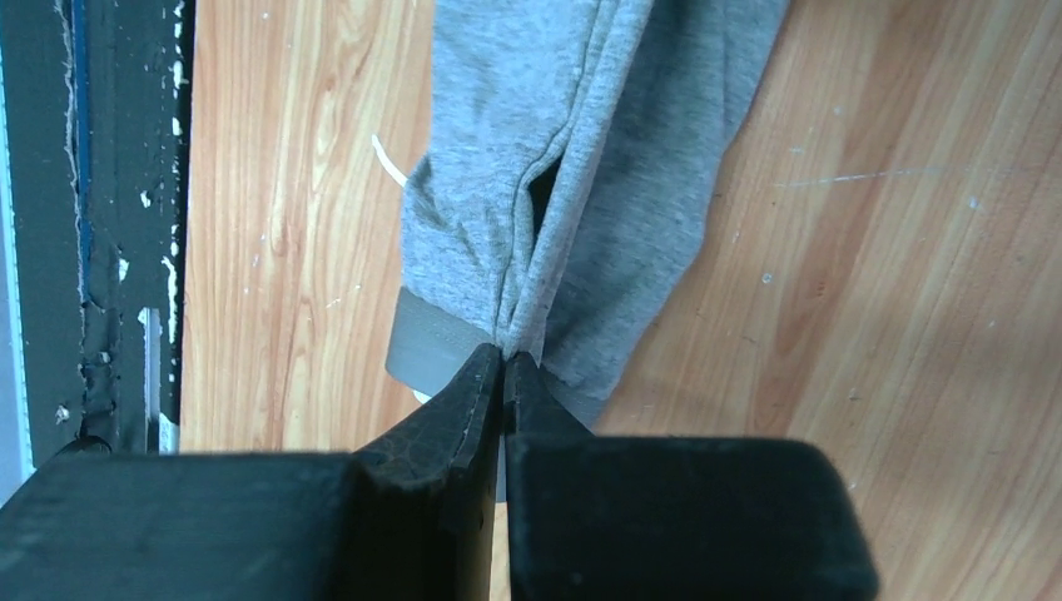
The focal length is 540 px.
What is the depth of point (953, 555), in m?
0.168
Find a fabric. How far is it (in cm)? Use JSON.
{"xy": [591, 90], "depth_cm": 15.8}
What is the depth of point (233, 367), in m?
0.263
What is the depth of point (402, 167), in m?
0.209
